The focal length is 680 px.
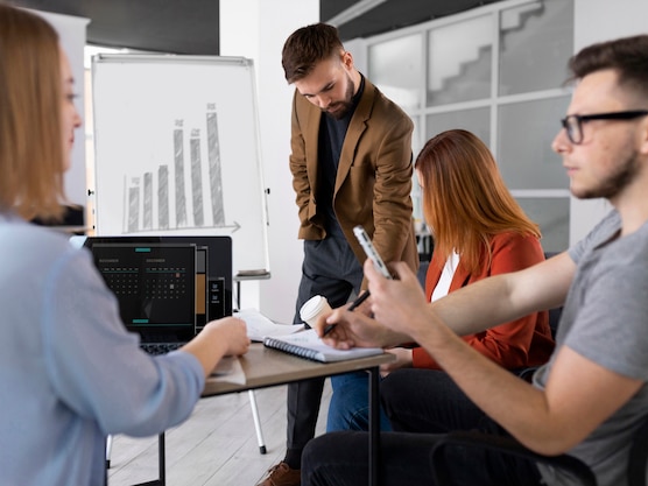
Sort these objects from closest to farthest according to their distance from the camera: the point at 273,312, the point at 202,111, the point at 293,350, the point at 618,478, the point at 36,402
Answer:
the point at 36,402 < the point at 618,478 < the point at 293,350 < the point at 202,111 < the point at 273,312

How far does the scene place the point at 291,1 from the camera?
4.18 metres

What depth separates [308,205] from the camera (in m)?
2.65

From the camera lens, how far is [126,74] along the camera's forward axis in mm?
3165

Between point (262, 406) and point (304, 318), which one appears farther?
point (262, 406)

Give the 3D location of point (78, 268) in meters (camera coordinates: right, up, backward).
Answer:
(-0.31, -0.03, -0.84)

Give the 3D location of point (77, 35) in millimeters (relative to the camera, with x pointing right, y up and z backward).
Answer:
(-1784, 1502, -4863)

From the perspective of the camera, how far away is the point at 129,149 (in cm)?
310

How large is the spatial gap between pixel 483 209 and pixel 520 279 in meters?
0.40

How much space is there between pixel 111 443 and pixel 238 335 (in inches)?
68.7

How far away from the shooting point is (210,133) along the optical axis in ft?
10.6

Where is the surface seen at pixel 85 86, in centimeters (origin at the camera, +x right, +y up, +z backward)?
(-184, 120, -518)

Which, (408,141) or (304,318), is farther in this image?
(408,141)

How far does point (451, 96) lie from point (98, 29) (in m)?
4.10

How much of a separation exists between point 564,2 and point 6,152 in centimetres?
671

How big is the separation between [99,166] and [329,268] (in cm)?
121

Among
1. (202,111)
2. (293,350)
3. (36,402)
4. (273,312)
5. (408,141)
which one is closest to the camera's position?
(36,402)

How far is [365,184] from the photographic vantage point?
259 centimetres

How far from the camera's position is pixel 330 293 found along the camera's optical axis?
265cm

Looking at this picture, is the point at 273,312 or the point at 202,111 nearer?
the point at 202,111

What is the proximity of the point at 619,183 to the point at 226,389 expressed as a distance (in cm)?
77

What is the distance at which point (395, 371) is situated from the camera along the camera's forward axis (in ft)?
5.98

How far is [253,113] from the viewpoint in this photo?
332 centimetres
